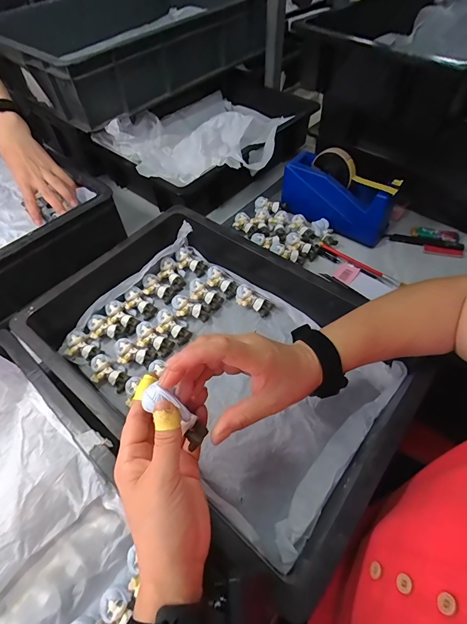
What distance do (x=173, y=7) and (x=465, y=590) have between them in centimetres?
130.9

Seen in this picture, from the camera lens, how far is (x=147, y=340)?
477 mm

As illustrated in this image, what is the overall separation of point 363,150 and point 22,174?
0.60m

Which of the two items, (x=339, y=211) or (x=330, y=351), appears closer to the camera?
(x=330, y=351)

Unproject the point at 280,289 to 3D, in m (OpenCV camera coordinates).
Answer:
(0.075, -0.036, 0.517)

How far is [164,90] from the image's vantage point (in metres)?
0.71

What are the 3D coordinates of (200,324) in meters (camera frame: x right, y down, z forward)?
(-0.052, 0.020, 0.509)

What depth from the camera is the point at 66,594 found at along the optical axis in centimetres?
30.9

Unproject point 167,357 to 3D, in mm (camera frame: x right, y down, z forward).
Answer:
(-97, 67, 479)

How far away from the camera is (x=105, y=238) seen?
0.59 metres

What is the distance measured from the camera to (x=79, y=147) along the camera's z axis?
0.74 metres

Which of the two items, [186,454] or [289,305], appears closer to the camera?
[186,454]

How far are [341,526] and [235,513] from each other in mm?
114

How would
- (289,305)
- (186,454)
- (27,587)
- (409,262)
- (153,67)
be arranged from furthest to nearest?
(153,67)
(409,262)
(289,305)
(27,587)
(186,454)

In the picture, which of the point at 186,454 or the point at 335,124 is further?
the point at 335,124

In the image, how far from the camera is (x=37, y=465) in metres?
0.33

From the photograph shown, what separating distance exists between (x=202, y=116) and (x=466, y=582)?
3.130 feet

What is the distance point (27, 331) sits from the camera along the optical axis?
1.350ft

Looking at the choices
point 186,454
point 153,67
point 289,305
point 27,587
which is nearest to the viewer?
point 186,454

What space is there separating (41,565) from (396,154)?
72.6 centimetres

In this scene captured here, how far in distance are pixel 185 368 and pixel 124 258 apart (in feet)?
1.35

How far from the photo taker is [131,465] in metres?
0.24

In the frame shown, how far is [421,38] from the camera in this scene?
593 millimetres
